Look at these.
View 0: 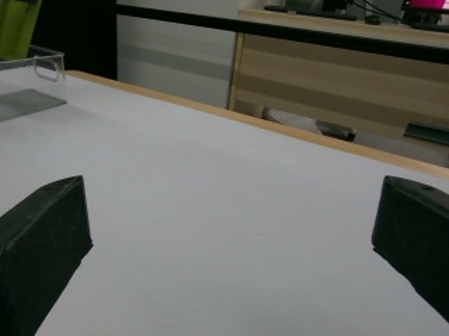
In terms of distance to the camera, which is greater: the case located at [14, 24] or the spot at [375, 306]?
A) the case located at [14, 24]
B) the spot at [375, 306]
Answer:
A
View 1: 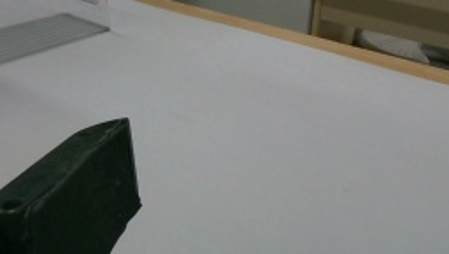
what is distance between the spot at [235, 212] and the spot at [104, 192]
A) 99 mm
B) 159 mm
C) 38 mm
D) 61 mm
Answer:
B
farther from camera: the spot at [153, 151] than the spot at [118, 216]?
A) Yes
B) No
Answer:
A
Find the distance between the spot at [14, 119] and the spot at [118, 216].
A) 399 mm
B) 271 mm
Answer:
B
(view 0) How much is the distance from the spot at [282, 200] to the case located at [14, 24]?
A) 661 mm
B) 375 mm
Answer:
B
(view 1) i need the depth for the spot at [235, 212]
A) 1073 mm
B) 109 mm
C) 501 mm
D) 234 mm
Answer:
D
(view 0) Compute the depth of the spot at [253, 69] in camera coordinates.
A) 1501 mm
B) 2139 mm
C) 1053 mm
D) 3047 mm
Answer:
A
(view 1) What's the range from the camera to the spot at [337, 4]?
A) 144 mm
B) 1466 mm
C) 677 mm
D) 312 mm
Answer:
B
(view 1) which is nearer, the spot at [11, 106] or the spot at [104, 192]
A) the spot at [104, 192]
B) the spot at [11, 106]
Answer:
A
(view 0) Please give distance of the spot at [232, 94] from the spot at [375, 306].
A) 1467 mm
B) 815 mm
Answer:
A
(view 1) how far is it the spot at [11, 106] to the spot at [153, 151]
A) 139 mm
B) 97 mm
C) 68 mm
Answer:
A
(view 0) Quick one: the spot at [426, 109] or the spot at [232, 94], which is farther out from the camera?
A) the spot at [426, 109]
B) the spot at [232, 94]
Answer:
B
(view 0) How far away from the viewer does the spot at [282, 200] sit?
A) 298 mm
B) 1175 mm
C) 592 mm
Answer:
A
